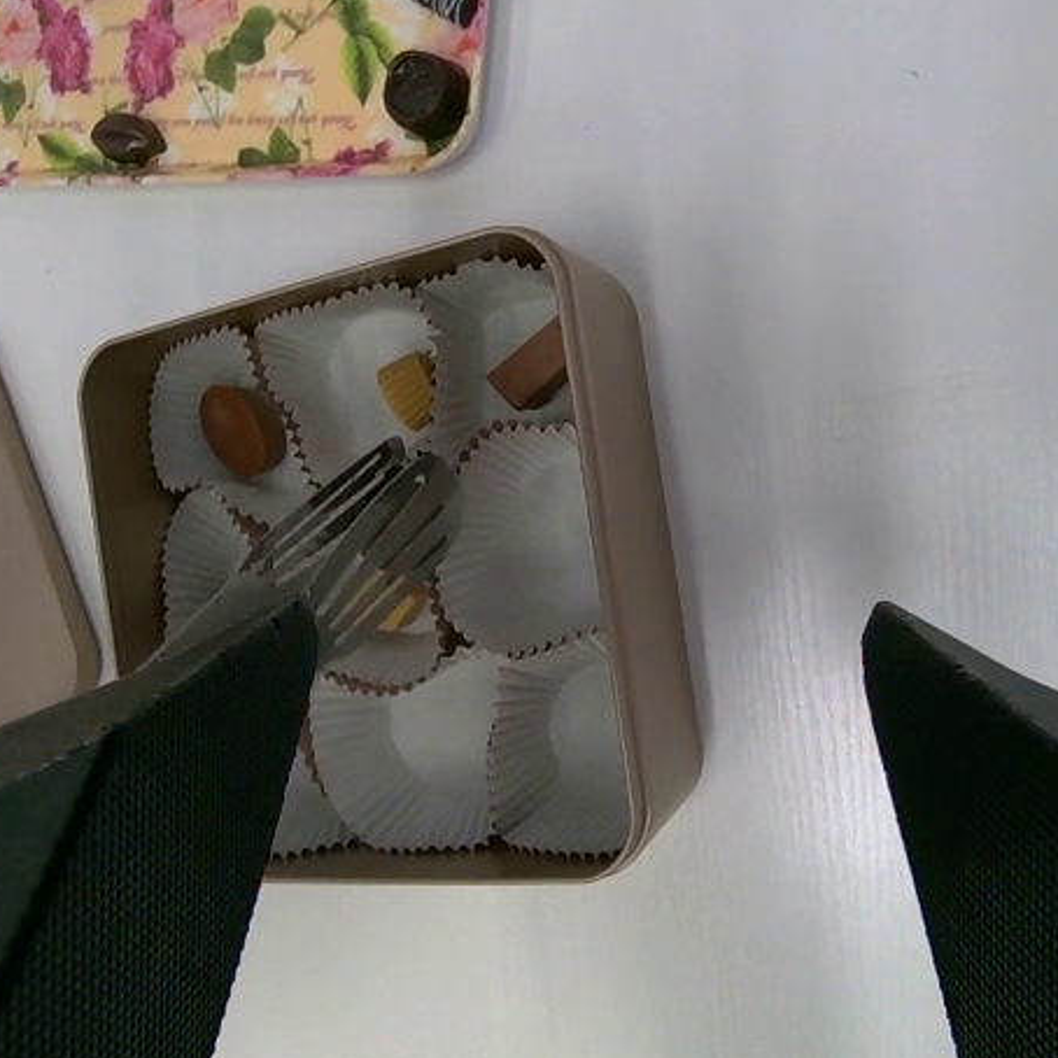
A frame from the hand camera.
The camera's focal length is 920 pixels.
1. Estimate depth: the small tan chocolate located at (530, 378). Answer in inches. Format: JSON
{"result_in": 11.3}
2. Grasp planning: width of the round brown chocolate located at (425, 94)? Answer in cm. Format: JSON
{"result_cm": 2.9}
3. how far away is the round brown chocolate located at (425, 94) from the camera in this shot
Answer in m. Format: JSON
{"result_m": 0.302}
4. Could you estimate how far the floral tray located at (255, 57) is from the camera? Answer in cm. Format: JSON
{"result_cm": 34.3}
